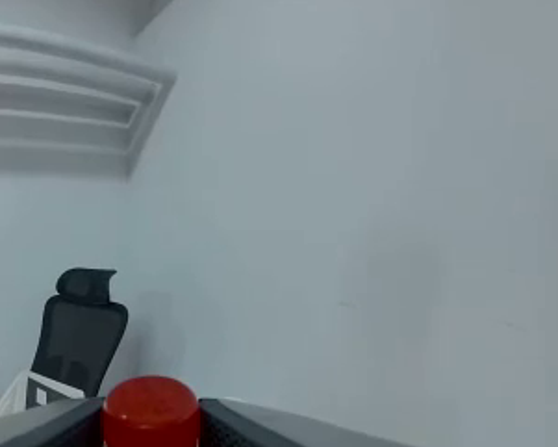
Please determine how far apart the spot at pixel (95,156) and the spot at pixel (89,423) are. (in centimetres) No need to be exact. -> Estimated: 169 cm.
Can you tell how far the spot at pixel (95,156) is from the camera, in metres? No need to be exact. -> Maybe 1.37 m.
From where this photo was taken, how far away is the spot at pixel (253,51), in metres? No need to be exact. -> Looks like 1.03 m.
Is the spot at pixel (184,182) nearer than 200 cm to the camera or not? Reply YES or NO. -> YES
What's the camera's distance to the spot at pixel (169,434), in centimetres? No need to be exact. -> It's roughly 7 cm from the lens.
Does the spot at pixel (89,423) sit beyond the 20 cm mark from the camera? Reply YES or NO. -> NO
